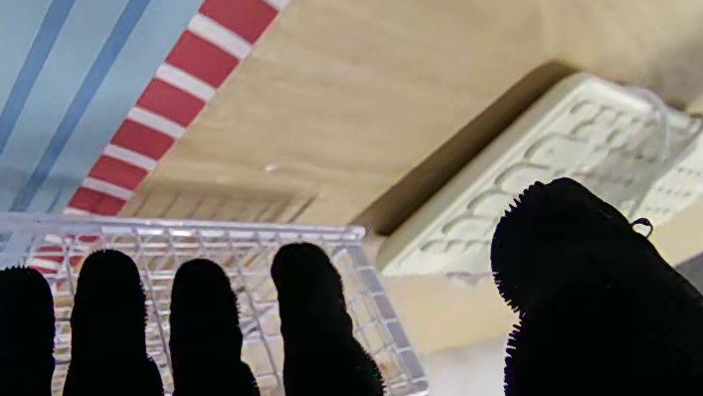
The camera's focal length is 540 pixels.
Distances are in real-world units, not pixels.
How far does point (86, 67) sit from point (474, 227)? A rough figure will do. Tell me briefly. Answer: About 0.22m apart.
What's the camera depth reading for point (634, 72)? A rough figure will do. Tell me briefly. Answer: Its depth is about 0.29m.
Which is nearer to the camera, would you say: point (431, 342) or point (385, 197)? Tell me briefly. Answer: That's point (385, 197).
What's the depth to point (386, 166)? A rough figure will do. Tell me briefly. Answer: Roughly 0.27m.
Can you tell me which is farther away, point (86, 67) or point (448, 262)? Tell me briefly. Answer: Point (448, 262) is further.
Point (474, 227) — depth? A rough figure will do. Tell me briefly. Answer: Maybe 0.31m.
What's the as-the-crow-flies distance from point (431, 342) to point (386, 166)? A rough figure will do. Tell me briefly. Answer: approx 0.52m
